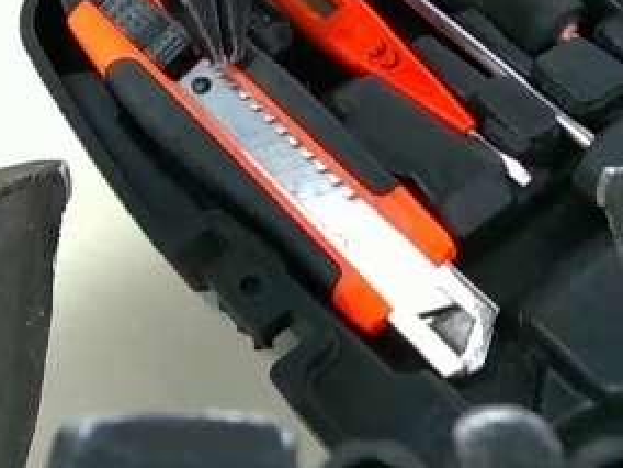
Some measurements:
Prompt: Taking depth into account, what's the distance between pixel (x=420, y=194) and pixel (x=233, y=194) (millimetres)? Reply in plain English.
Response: ~43 mm

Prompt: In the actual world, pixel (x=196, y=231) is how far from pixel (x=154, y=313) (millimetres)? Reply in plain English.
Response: Straight line: 28 mm.

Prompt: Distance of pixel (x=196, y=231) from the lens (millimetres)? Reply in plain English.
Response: Close to 197 mm.

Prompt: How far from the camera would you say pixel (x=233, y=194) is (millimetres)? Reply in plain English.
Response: It's about 203 mm away.

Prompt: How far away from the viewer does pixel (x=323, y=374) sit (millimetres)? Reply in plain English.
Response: 182 mm or so.

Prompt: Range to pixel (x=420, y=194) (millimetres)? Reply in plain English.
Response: I'd estimate 204 mm.

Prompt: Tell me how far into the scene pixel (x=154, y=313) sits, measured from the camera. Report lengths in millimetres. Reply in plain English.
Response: About 213 mm.

